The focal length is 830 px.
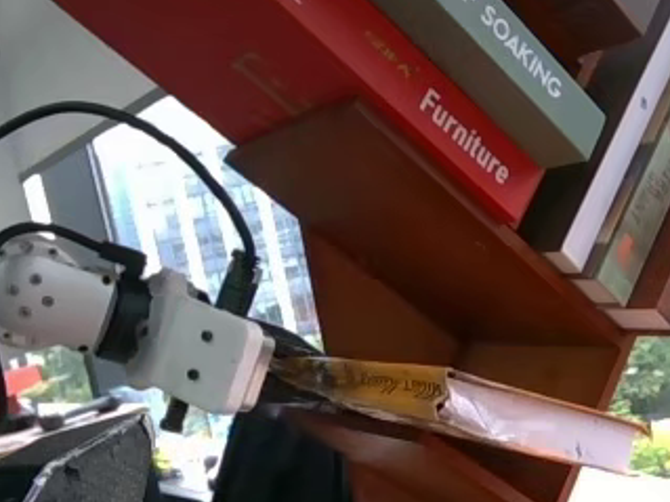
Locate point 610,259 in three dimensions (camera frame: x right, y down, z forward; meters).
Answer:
(0.134, 0.004, 0.400)

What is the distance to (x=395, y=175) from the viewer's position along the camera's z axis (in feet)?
1.285

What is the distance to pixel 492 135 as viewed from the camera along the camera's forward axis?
15.33 inches

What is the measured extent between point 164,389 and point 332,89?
0.159 m

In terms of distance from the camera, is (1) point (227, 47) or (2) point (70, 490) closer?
(2) point (70, 490)

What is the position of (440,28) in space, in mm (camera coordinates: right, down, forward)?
(44, -93, 358)

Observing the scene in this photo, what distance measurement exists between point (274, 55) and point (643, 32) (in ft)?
0.598

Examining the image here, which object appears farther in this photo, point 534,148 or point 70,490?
point 534,148

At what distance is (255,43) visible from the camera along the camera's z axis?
1.208ft

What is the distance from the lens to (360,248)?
47.4 centimetres

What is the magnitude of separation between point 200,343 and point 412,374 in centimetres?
11.1

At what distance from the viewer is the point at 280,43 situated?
0.361 metres

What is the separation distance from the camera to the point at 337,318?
498mm

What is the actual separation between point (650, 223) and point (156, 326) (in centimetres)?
24.8

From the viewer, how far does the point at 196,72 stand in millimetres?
400

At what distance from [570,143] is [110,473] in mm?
333

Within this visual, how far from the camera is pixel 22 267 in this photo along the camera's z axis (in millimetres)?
392

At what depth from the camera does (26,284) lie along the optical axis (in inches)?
15.41

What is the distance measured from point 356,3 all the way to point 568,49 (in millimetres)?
132

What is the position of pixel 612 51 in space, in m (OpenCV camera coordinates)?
(0.144, -0.103, 0.439)
